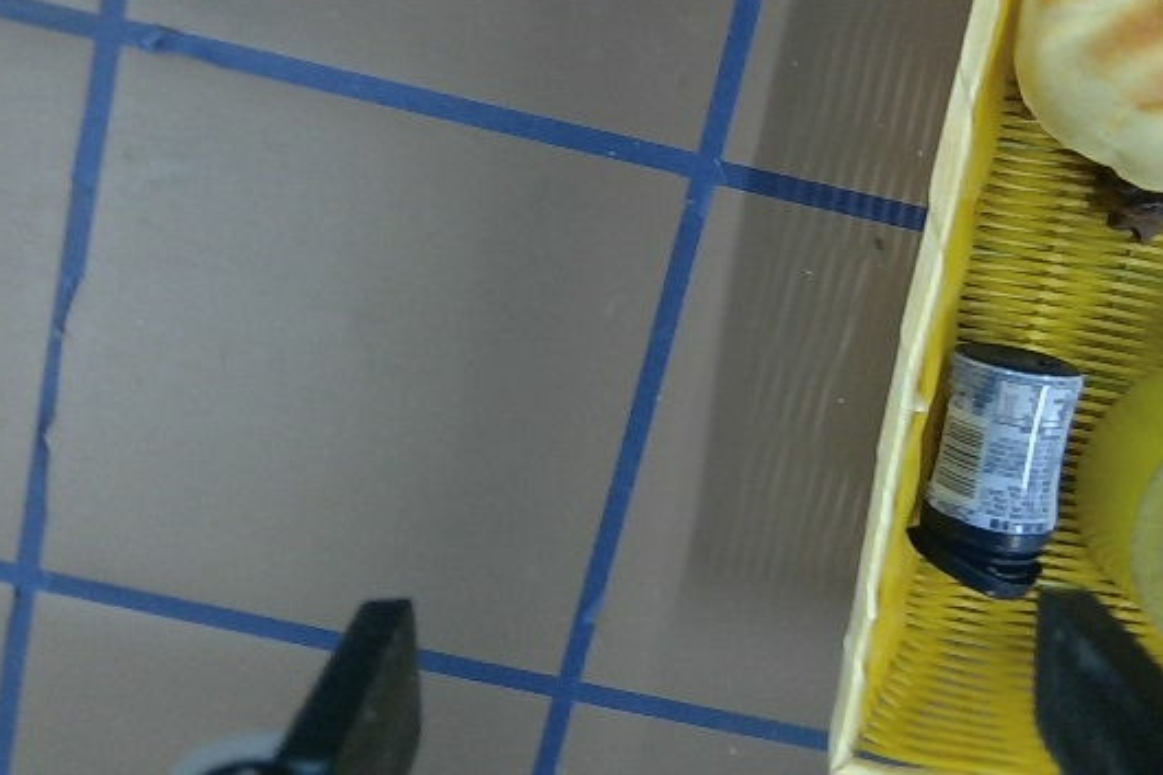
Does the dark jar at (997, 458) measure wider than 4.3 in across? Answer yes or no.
No.
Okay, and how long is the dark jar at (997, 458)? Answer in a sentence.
The estimate for the length of the dark jar at (997, 458) is 9.0 cm.
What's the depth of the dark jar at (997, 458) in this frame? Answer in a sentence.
The z-distance from the camera to the dark jar at (997, 458) is 37.1 cm.
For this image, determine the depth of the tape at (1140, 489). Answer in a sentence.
Along the camera's viewing axis, the tape at (1140, 489) is 37.8 cm out.
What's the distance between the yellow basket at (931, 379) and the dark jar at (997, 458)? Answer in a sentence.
The distance of the yellow basket at (931, 379) from the dark jar at (997, 458) is about 3.8 cm.
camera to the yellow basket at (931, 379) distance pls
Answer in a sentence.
From the viewpoint of this photo, the yellow basket at (931, 379) is 37.1 cm away.
